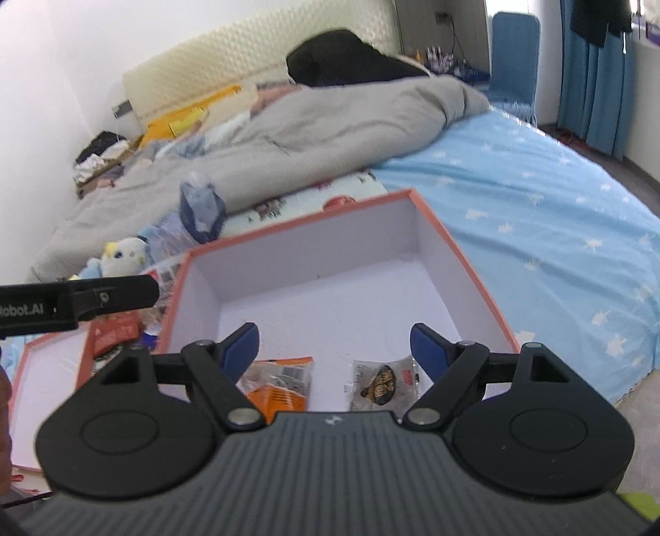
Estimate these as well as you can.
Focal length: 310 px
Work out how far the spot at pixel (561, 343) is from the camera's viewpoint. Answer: 29.0 centimeters
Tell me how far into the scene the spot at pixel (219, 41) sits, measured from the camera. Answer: 144.3 centimeters
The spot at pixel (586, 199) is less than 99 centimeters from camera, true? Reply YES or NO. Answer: YES
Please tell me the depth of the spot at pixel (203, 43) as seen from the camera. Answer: 142.2 centimeters
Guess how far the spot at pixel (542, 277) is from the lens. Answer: 36.4 centimeters
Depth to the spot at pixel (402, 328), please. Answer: 37.8 centimeters
